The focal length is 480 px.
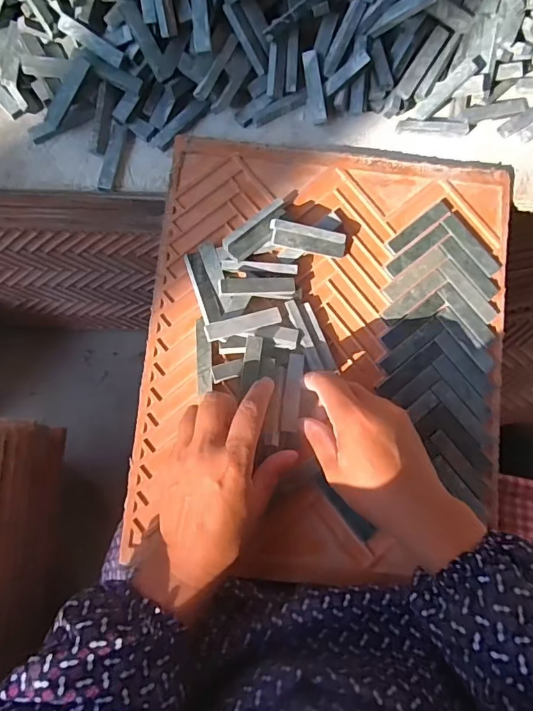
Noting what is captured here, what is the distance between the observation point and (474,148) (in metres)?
0.425

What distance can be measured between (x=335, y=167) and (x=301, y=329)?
14.6 cm

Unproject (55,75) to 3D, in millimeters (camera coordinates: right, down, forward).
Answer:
(-179, -238, 381)

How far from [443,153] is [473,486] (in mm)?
285

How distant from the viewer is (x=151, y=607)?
0.982 ft

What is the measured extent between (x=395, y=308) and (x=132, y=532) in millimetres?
279

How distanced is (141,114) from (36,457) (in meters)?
0.326

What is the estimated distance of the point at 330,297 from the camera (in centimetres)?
40.3

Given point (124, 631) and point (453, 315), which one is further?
point (453, 315)

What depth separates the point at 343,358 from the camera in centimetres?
40.2

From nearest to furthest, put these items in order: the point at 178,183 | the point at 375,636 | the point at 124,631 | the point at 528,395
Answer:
1. the point at 124,631
2. the point at 375,636
3. the point at 178,183
4. the point at 528,395

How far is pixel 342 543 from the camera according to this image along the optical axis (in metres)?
0.389

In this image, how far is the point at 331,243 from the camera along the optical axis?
15.49 inches

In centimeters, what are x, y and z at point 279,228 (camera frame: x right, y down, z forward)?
(1.1, -10.3, 37.8)

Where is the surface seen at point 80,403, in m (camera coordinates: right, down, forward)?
(-0.327, 0.083, 0.833)

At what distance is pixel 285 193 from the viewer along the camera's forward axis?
40.5cm

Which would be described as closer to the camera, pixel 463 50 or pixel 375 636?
pixel 375 636

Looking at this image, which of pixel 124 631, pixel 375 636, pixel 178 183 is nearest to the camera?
pixel 124 631

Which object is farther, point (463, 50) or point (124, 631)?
point (463, 50)

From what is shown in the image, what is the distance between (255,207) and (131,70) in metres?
0.155

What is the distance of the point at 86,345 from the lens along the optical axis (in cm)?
84.2

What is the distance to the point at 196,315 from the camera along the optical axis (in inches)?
15.45

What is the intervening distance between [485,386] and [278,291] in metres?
0.184
